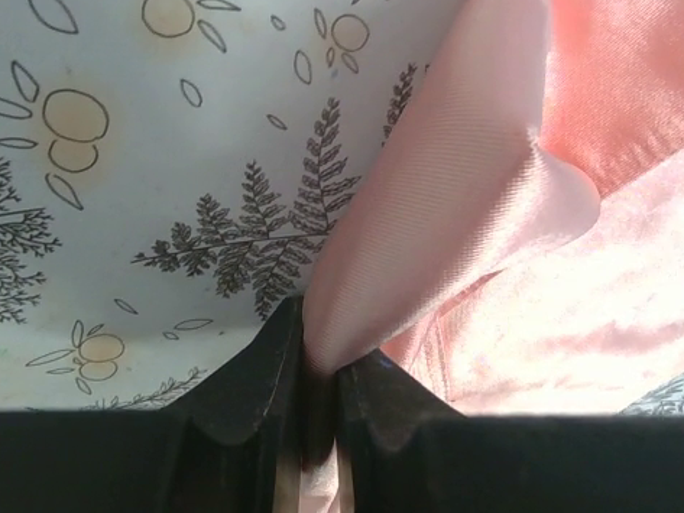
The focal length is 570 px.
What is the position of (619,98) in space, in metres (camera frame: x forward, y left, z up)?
(0.144, -0.070, 0.040)

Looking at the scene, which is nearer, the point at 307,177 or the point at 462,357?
the point at 307,177

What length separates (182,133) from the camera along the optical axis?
0.349 ft

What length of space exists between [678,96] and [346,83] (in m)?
0.095

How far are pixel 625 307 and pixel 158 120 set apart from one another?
0.185 meters

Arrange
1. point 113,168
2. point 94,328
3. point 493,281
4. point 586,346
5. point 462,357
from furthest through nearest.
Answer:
point 586,346 → point 462,357 → point 493,281 → point 94,328 → point 113,168

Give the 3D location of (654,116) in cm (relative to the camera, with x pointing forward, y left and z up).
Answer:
(15.1, -8.3, 3.7)

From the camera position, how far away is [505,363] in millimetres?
209

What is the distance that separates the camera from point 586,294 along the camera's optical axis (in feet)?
0.651

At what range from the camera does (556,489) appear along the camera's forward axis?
3.2 centimetres

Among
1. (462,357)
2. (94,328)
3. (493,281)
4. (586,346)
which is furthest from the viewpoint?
(586,346)

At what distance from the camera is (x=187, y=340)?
0.142 metres

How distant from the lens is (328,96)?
0.114 metres

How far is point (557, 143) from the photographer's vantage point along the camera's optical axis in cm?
14.6

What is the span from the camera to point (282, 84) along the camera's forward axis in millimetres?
108

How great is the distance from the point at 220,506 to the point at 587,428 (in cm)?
3.3

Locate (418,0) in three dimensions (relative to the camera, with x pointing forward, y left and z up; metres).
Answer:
(0.108, -0.015, 0.049)

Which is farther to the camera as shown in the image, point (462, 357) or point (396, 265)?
point (462, 357)

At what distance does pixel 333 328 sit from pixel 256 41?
5.8 centimetres

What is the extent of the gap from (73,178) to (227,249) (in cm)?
3.7

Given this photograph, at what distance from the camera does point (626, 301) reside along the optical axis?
213mm

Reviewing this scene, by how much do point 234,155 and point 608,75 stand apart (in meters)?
0.093

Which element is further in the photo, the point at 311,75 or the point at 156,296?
the point at 156,296
